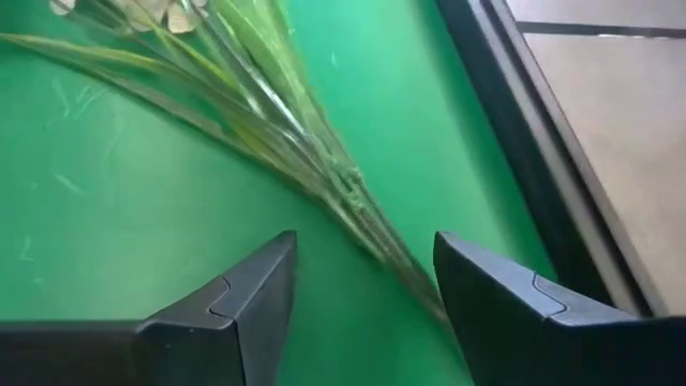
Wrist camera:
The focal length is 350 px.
Of the spot at column 474, row 73 and the spot at column 548, row 308, which sits deeper in the scene? Answer in a sentence. I think the spot at column 474, row 73.
how far away is the spot at column 683, row 284 from the camera in this shot
Answer in a sentence. I'd say 116.9 cm.
Kindly provide the distance between the spot at column 300, row 315 and the spot at column 683, row 284. Tell me briefly. 161.0 cm or so.
Please tell me the depth of the spot at column 570, row 210 as seen from the camera. Answer in a sentence. I'd say 12.5 cm.
Of the spot at column 300, row 315 and the spot at column 492, row 164, which is a longer way from the camera? Answer in a sentence. The spot at column 492, row 164 is farther.
Checking: how far is the spot at column 492, row 164 from the spot at column 548, row 308? Tell me briefly. 8.8 cm
